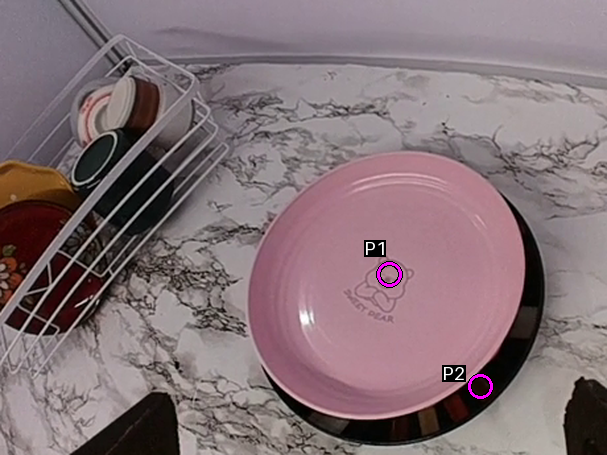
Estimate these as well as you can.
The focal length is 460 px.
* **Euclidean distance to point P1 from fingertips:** 228 mm
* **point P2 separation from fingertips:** 198 mm
